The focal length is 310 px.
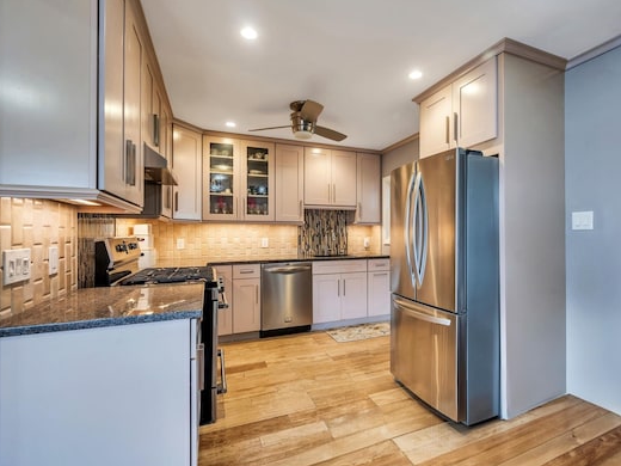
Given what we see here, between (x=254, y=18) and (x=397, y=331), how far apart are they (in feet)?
7.54

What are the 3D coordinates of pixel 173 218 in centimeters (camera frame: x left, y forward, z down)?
(142, 337, -16)

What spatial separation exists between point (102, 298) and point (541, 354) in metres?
2.69

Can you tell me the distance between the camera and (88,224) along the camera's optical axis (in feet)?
6.87

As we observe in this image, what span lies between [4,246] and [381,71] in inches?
90.4

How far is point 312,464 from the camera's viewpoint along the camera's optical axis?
1.60 meters

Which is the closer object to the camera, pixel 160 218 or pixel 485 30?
pixel 485 30

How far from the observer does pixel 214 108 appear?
9.88 feet

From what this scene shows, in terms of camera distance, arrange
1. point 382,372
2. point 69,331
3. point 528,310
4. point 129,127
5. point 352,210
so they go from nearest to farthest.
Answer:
point 69,331 → point 129,127 → point 528,310 → point 382,372 → point 352,210

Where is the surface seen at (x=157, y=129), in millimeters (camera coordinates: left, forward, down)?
(1112, 2357, -759)

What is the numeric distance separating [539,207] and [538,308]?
70cm

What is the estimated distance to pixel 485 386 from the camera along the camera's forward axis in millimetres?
1845

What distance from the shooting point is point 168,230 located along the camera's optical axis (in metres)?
3.81

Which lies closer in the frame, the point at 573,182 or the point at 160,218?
the point at 573,182

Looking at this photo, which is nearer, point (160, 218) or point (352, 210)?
point (160, 218)

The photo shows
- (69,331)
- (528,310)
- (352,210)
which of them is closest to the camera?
(69,331)

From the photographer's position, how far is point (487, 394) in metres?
1.85

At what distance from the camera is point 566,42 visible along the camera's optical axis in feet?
6.01

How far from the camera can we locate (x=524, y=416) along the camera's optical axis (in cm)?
190

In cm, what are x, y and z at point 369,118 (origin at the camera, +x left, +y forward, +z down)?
(-64, 318, -120)

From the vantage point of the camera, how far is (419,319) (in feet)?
6.85

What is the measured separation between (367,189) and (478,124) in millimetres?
2381

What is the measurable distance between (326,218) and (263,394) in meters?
2.65
